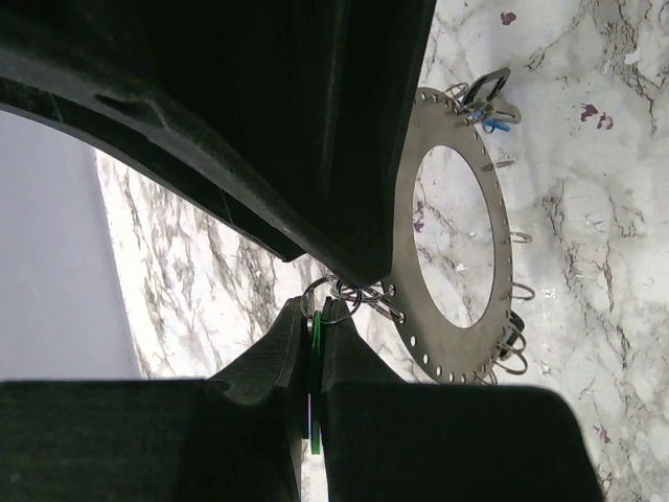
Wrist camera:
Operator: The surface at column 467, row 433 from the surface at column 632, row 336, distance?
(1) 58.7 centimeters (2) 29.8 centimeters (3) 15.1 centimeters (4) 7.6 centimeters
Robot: (2)
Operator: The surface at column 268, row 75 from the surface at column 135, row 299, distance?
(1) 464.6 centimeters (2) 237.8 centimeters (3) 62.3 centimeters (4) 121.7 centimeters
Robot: (3)
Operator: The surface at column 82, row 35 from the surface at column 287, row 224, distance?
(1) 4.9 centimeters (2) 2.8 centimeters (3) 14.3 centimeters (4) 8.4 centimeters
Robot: (1)
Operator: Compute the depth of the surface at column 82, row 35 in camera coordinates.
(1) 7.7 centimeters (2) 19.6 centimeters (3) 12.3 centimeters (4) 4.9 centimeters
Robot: (4)
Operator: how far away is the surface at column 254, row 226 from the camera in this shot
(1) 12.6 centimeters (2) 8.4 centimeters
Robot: (1)
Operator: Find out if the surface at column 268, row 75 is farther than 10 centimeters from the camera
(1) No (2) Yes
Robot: (1)
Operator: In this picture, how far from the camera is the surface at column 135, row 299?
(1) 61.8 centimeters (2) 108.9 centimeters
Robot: (1)
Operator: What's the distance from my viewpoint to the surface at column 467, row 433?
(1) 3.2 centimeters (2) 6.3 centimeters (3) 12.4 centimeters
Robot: (1)
